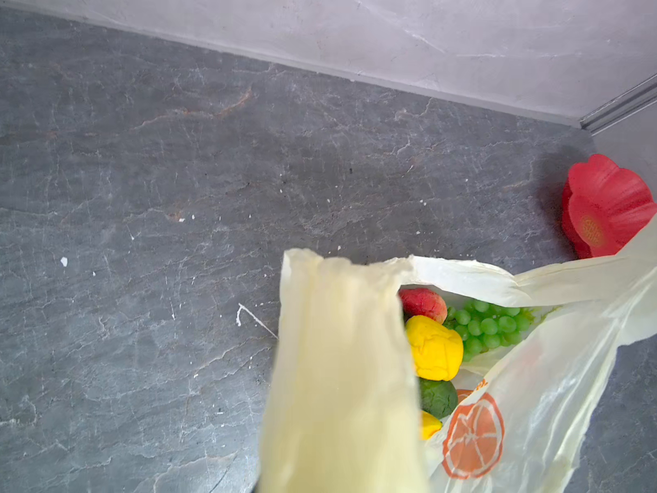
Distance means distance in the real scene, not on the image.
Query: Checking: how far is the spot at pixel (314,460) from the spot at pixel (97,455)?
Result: About 30.8 cm.
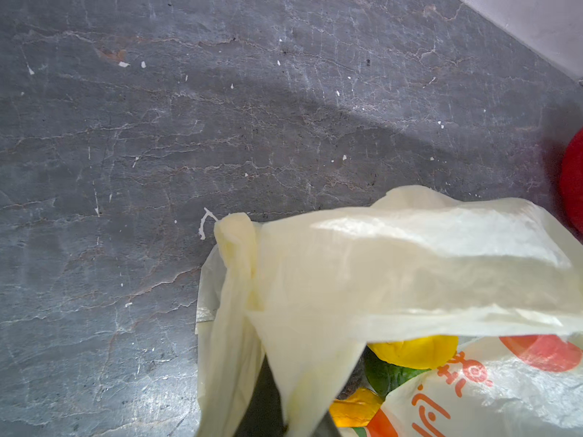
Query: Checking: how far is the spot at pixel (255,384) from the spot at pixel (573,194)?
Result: About 59.0 cm.
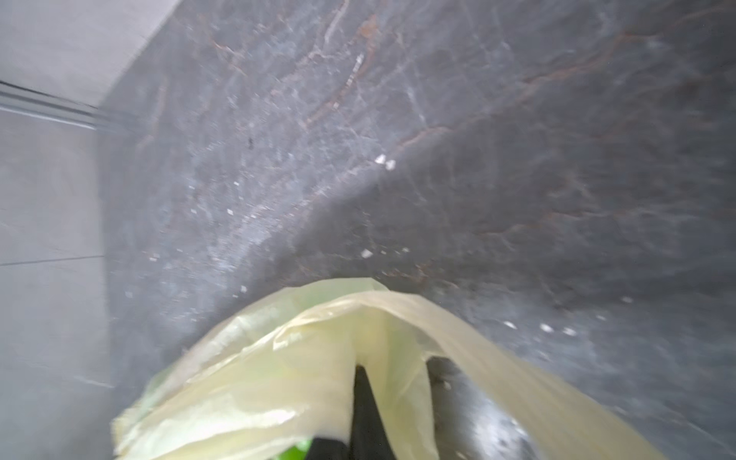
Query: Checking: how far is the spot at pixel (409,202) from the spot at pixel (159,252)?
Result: About 36.0 cm.
